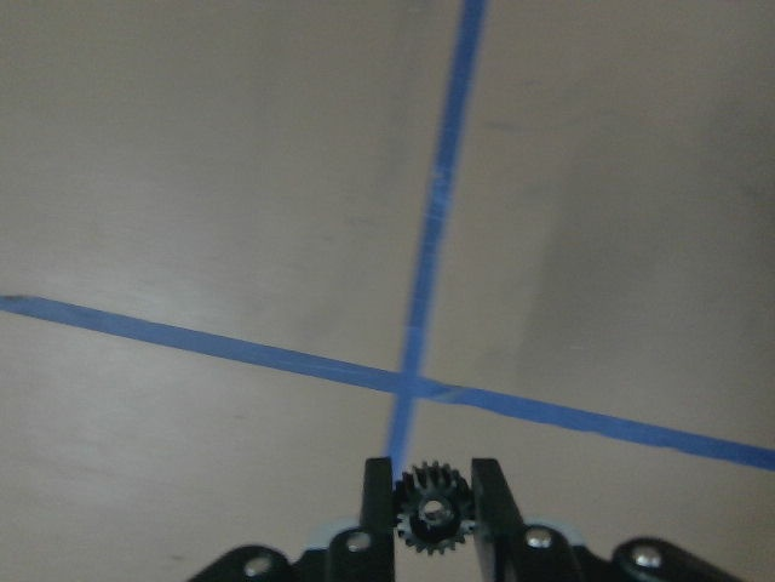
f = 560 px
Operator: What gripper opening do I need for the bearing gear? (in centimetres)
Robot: 1.7 cm.
